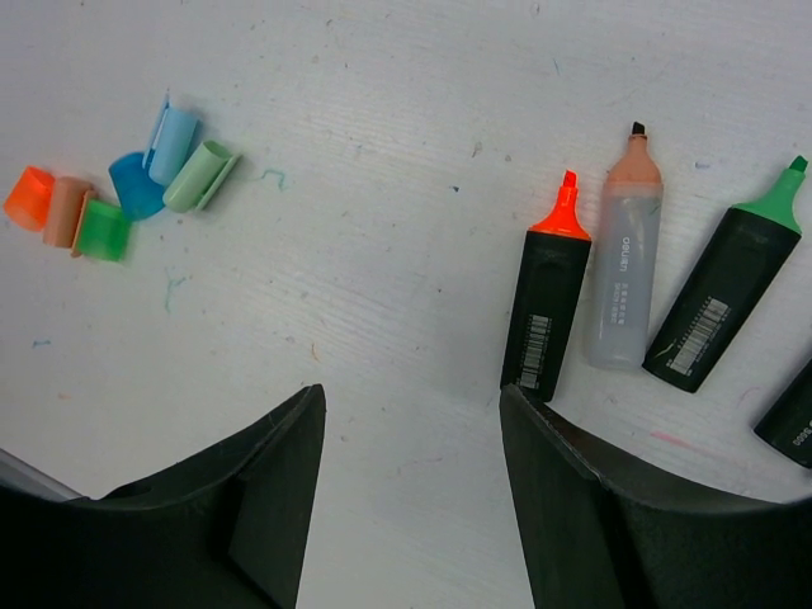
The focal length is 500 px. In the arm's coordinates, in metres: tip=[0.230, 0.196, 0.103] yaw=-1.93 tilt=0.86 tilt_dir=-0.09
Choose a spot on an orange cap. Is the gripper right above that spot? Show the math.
Orange cap: pixel (27, 206)
Going straight down, the gripper lands at: (470, 339)
Error right in the image ≈ -0.263 m
Error up in the image ≈ 0.071 m
Image right, in the arm's axes = (cos(yaw), sin(yaw)) = (cos(-1.93), sin(-1.93)) = (-0.352, -0.936)
Image up, in the arm's axes = (-sin(yaw), cos(yaw)) = (0.936, -0.352)
Move = error right * image right + error up * image up = -0.263 * (-0.352, -0.936) + 0.071 * (0.936, -0.352) = (0.159, 0.221) m
Goal = tip + move = (0.230, 0.196) + (0.159, 0.221) = (0.389, 0.417) m
Distance to move = sqrt(0.159^2 + 0.221^2) = 0.272 m
Lined up (within 0.02 m)? 0.272 >= 0.02, so no
